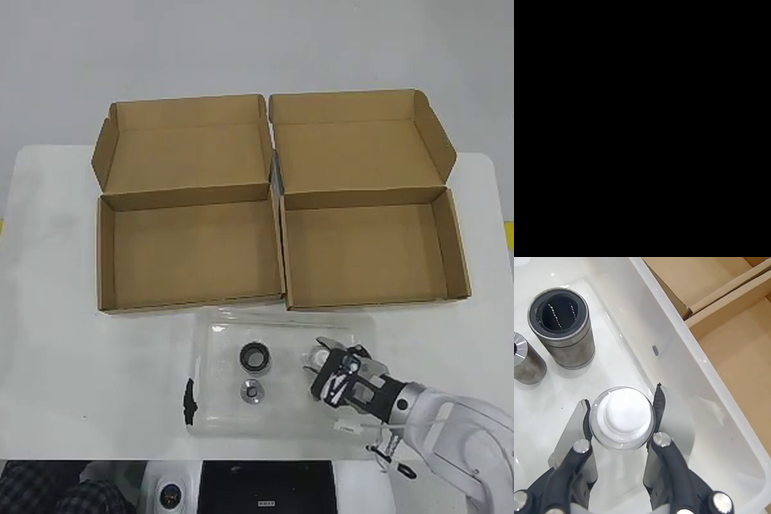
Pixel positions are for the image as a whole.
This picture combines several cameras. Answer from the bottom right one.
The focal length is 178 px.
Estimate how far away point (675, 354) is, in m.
0.14
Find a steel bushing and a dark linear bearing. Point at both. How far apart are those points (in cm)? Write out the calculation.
Steel bushing: at (515, 359), depth: about 16.0 cm
Dark linear bearing: at (564, 330), depth: about 14.7 cm
Difference across the image: about 5.4 cm
Depth difference = 16.0 - 14.7 = 1.3 cm
Distance = sqrt(difference across the image^2 + depth difference^2) = sqrt(5.4^2 + 1.3^2) = 5.6 cm
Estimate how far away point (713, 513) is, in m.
0.06
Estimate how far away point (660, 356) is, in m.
0.17
